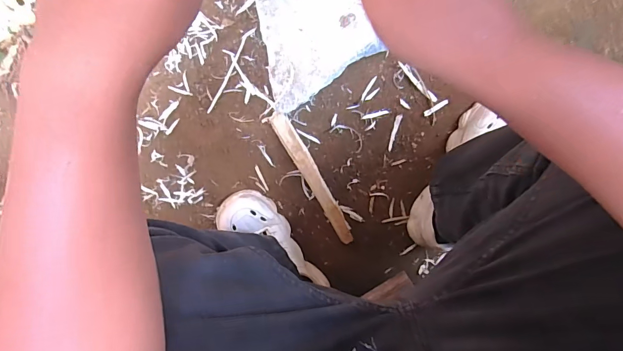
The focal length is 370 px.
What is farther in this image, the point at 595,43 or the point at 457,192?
the point at 595,43

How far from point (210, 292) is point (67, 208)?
0.133 metres

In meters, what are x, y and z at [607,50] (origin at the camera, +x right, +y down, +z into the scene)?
(0.574, -0.241, 0.718)

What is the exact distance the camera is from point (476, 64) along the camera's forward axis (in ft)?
0.618

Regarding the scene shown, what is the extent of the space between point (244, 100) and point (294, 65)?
121mm

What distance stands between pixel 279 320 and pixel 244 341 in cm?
3.3

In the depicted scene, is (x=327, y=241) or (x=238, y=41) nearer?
(x=238, y=41)

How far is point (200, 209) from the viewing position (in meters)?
0.631

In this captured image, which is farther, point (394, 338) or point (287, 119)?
point (287, 119)

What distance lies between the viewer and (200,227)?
644 millimetres

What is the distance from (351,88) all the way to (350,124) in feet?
0.205

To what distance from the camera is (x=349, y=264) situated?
2.311 feet

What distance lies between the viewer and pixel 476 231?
15.42 inches

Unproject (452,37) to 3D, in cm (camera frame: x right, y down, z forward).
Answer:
(7.0, -6.8, 18.4)

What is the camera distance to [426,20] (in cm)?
18.1

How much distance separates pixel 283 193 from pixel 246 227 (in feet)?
0.304

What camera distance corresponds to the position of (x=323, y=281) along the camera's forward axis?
68.3 cm

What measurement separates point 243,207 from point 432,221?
32.1cm

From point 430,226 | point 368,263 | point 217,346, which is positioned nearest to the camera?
point 217,346

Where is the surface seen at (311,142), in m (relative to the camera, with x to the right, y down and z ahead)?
(0.000, -0.056, 0.626)

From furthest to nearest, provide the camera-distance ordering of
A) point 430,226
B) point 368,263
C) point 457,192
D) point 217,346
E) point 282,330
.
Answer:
point 368,263 > point 430,226 > point 457,192 > point 282,330 > point 217,346

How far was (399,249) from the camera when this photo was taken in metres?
0.713

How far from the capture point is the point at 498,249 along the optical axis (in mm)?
332
